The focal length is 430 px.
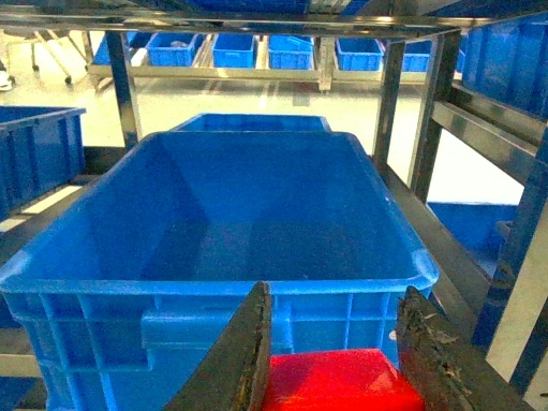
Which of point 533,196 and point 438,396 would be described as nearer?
point 438,396

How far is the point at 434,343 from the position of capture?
0.077 m

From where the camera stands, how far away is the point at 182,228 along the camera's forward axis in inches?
28.10

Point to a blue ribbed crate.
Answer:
(231,208)

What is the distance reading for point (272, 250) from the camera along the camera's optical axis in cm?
66.5

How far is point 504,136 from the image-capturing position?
0.678m

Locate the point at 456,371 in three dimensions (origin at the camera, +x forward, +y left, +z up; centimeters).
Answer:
(7.1, -3.0, -2.8)

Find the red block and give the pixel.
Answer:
(342, 404)

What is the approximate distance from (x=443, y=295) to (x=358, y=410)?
0.563 metres

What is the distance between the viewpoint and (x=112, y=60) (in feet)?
3.401

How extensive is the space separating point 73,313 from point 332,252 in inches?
16.20

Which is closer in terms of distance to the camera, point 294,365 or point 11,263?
point 294,365

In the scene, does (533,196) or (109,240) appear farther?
(109,240)

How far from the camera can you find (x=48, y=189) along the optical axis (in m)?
1.007

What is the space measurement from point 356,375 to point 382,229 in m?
0.366

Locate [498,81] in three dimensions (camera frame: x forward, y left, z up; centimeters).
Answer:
(89.0, -47.2, 26.3)

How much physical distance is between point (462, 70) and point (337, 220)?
2.068 ft

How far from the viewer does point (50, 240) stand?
1.195 ft

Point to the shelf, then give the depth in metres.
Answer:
[545, 250], 0.380 metres

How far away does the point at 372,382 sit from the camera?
79mm
